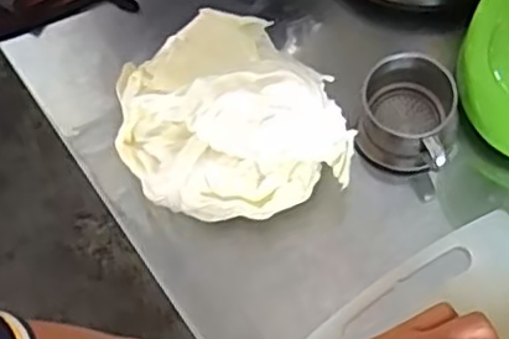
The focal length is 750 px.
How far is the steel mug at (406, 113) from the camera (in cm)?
63.0
